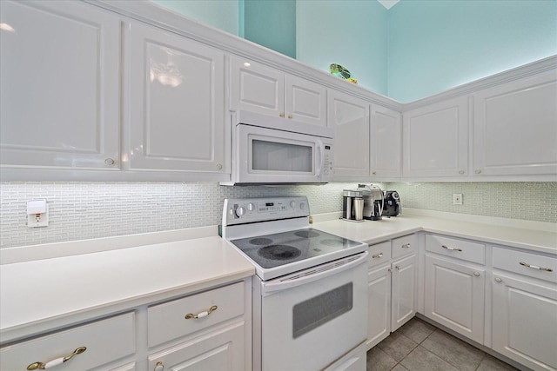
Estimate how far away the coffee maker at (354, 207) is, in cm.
210.7
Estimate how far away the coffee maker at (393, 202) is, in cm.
235.0
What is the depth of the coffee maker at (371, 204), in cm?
212.7
